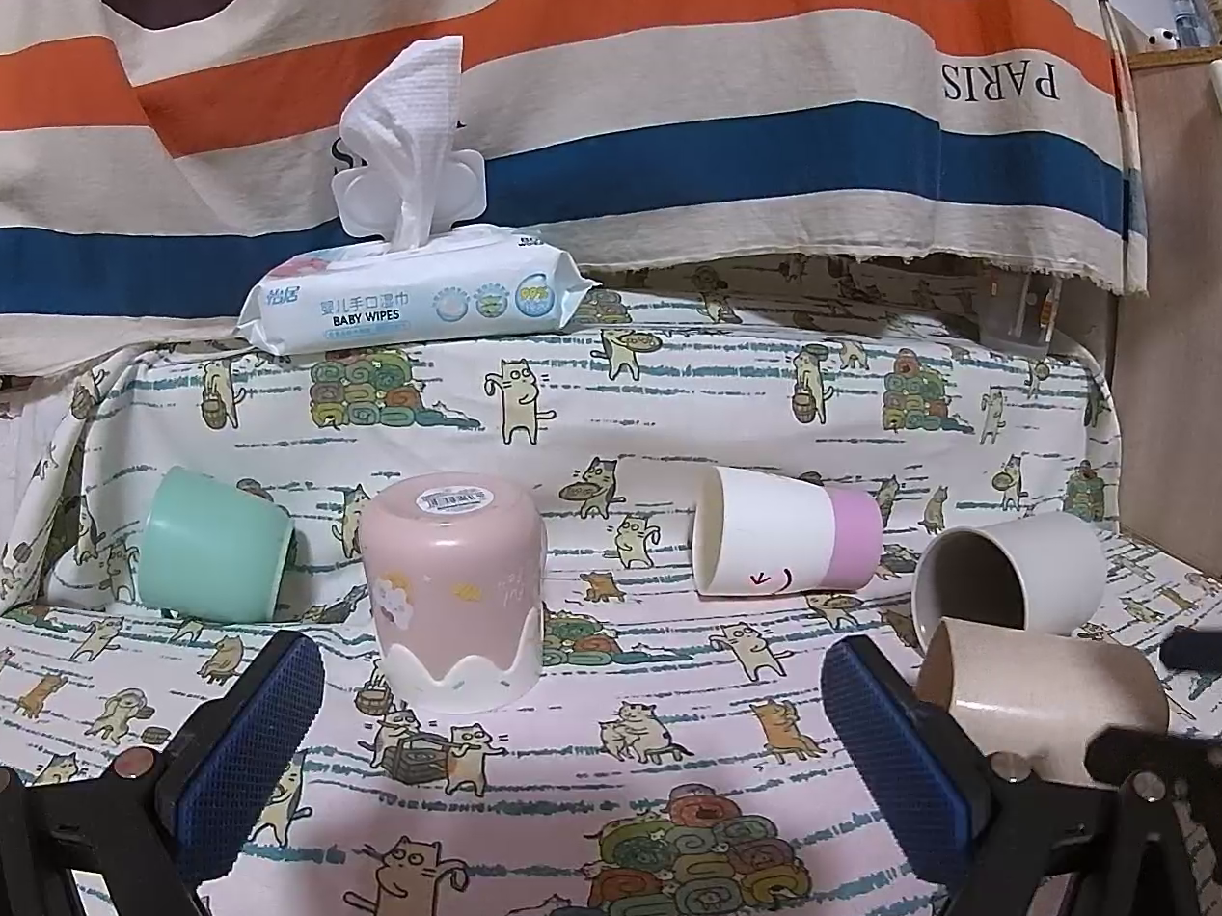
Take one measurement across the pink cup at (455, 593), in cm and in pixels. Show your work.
True span ~ 7.5 cm
Endpoints: (370, 593), (540, 593)
Span in the image = 540 - 370 = 170 px
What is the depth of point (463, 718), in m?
0.25
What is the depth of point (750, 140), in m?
0.37
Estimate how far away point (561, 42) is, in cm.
34.6
